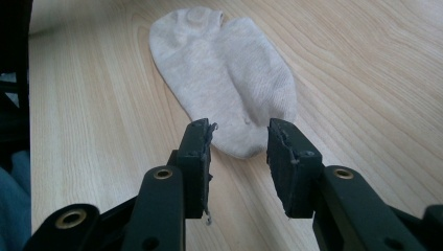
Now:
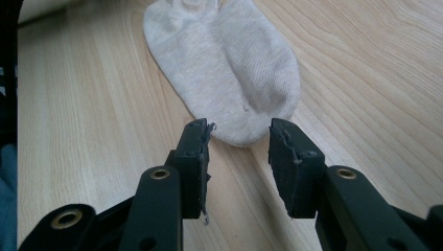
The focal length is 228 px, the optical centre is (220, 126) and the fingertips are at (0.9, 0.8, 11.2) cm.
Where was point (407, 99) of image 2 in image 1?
[397, 114]
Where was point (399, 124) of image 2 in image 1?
[389, 138]
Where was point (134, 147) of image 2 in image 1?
[141, 158]
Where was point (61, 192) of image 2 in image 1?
[72, 201]
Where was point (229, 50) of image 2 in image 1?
[231, 66]
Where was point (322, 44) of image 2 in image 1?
[318, 60]
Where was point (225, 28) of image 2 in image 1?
[227, 45]
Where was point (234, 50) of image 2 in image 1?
[236, 67]
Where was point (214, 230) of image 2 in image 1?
[217, 235]
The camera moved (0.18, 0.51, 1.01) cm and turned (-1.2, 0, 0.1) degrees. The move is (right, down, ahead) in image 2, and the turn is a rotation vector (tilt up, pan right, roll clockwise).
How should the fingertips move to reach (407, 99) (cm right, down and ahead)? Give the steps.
In image 1: (397, 114)
Lens distortion: small
With the camera's turn undone = (397, 114) rotated by (1.2, 0, -0.1) degrees = (397, 109)
Parallax in x = 397 - 407 = -10 px
Pixels from centre = 397 - 220 = 177 px
Depth = (focal length * move right - pixels from centre * move ahead) / parallax = (228 * 0.18 - 177 * 1.01) / (-10) = (41.04 - 178.77) / (-10) = -137.73 / (-10) = 13.8 cm
Right of the camera ~ 11.5 cm
Down from the camera ~ -1.6 cm
Offset = (right, down, depth) - fingertips = (11.5, -1.6, 13.8) - (0.9, 0.8, 11.2) = (10.6, -2.4, 2.6) cm
Would closing now pinch that exact spot? no
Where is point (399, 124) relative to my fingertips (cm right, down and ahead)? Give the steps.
In image 1: (389, 138)
Lens distortion: small
With the camera's turn undone = (389, 138) rotated by (1.2, 0, -0.1) degrees = (389, 133)
Parallax in x = 389 - 399 = -10 px
Pixels from centre = 389 - 220 = 169 px
Depth = (focal length * move right - pixels from centre * move ahead) / parallax = (228 * 0.18 - 169 * 1.01) / (-10) = (41.04 - 170.69) / (-10) = -129.65 / (-10) = 13.0 cm
Right of the camera ~ 10.4 cm
Down from the camera ~ -0.1 cm
Offset = (right, down, depth) - fingertips = (10.4, -0.1, 13.0) - (0.9, 0.8, 11.2) = (9.5, -0.9, 1.8) cm
Would closing now pinch that exact spot? no
